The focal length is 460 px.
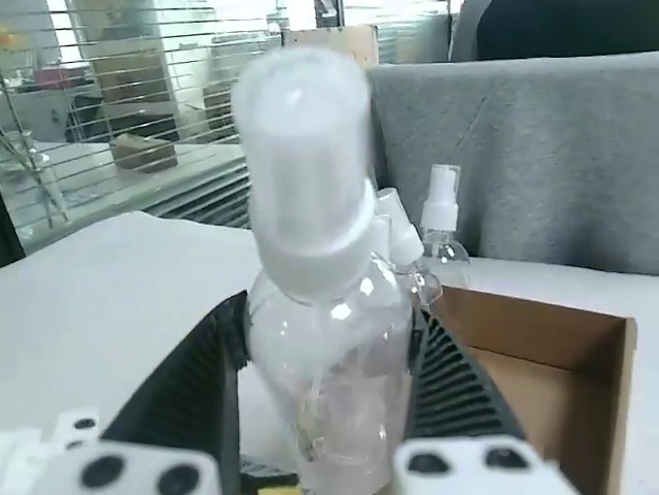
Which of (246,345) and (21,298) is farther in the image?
(21,298)

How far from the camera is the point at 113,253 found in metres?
0.672

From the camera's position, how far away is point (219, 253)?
62.6 centimetres

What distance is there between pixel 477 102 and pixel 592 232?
162 millimetres

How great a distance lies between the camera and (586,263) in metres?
0.457

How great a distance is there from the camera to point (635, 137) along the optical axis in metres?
0.386

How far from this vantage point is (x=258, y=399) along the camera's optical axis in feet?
1.159

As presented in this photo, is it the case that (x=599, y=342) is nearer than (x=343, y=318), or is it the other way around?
(x=343, y=318)

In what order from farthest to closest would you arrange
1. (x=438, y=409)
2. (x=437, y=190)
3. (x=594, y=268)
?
(x=594, y=268) > (x=437, y=190) > (x=438, y=409)

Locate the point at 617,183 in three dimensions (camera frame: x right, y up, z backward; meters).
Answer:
(0.242, 0.056, -0.406)

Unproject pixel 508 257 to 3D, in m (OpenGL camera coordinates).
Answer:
(0.178, -0.010, -0.490)

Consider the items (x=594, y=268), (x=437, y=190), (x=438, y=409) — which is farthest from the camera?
(x=594, y=268)

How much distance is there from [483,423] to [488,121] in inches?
15.72

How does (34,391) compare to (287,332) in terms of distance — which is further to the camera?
(34,391)

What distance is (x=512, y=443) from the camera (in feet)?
0.273

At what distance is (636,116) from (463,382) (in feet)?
1.246

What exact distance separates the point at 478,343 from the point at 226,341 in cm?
28.6

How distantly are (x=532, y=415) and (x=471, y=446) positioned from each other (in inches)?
9.98

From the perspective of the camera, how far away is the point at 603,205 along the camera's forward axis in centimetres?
41.9

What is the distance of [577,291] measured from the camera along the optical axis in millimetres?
434

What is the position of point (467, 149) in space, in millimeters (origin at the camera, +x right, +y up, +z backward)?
(129, 99, -465)

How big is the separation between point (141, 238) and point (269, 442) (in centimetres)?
50.0

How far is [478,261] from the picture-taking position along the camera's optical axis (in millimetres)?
515
